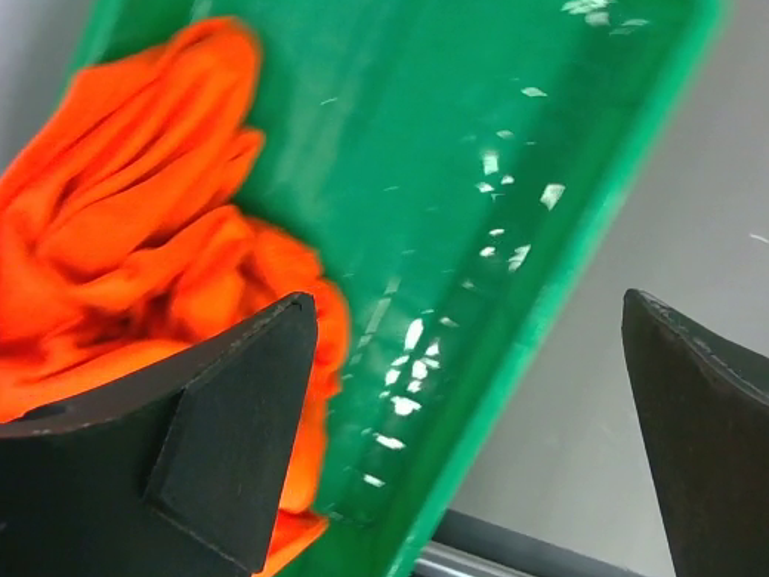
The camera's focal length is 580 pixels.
Q1. State the lateral offset of the crumpled orange t-shirt near <130, 215> with respect to the gripper tips. Report lengths in mm.
A1. 148 mm left

Q2. For this image, determine the depth of the crumpled orange t-shirt near <130, 215>. Report lengths in mm.
A2. 252 mm

Q3. how much further does the gripper need to advance to be level with the green tray near <471, 52>
Report lengths in mm.
A3. 190 mm

